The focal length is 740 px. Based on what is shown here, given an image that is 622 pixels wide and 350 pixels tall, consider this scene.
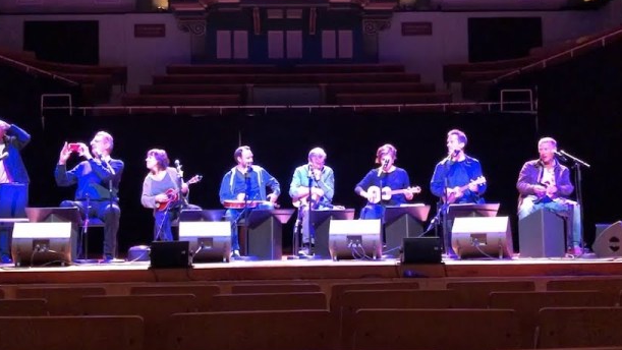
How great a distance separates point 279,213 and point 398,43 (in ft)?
27.8

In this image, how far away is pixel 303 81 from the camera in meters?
13.3

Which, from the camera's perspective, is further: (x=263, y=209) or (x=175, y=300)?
(x=263, y=209)

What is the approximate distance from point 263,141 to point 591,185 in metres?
4.61

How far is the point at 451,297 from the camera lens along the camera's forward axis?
3.20m

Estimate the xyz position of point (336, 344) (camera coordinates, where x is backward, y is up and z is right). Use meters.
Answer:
(-2.50, -0.57, 0.09)

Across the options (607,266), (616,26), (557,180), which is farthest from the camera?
(616,26)

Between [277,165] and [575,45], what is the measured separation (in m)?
5.64

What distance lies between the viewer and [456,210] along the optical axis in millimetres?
6683

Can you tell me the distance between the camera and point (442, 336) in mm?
2433

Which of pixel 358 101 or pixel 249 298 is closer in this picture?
pixel 249 298

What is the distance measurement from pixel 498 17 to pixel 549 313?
43.1 ft

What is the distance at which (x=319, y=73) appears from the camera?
1389 centimetres

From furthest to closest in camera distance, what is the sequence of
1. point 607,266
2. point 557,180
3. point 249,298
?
point 557,180 → point 607,266 → point 249,298

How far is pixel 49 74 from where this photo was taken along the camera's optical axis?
1082 cm

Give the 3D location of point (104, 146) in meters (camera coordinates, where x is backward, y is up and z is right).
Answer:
(-7.13, 0.28, -1.99)

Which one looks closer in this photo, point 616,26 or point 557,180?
point 557,180

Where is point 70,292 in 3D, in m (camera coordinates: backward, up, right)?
(-3.60, -0.57, -1.17)

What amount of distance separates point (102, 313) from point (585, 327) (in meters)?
1.90

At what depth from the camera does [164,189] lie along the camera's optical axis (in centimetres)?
734

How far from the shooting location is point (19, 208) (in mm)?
7096

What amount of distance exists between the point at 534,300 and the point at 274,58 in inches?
480

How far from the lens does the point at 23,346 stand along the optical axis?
2.34 meters
